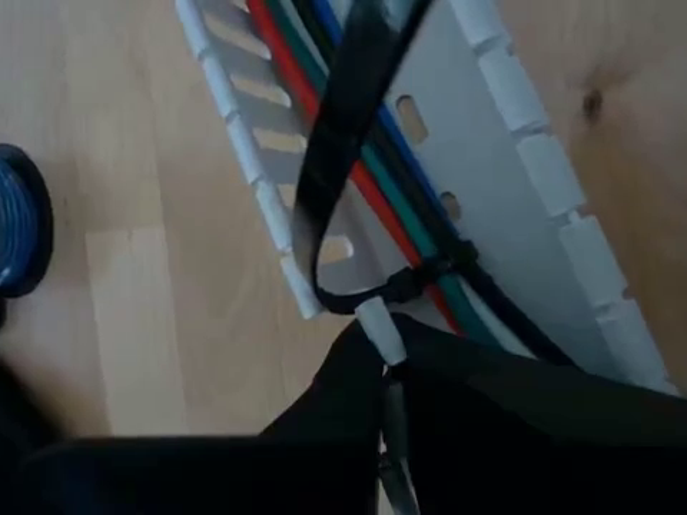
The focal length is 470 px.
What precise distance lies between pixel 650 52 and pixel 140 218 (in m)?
0.152

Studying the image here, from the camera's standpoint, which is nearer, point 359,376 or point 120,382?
point 359,376

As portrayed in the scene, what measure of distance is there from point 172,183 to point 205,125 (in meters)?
0.023

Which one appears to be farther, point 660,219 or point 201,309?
point 201,309

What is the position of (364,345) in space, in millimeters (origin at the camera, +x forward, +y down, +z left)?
(81, 15, -4)

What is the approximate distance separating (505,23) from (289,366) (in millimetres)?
109

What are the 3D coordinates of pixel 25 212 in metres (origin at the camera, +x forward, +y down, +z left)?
(0.174, -0.017, 0.120)

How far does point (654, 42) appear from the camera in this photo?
0.309 ft

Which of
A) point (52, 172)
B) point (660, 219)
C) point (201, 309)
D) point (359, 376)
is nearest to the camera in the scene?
point (359, 376)

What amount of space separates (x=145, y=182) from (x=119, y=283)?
0.132 feet

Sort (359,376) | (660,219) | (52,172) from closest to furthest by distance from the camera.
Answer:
(359,376) → (660,219) → (52,172)

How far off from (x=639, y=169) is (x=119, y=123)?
6.11 inches

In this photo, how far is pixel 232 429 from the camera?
0.157m

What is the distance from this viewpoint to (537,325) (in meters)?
0.100

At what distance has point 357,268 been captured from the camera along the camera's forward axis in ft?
0.379

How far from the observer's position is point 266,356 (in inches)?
5.76

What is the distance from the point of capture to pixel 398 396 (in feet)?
0.265

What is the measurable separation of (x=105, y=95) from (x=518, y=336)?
15.3 centimetres

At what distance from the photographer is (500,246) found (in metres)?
0.102

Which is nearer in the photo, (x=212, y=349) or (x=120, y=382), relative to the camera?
(x=212, y=349)

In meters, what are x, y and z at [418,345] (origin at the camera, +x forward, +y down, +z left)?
(0.077, 0.015, -0.012)

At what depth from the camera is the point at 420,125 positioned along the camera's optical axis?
0.109 m

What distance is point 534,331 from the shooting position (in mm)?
100
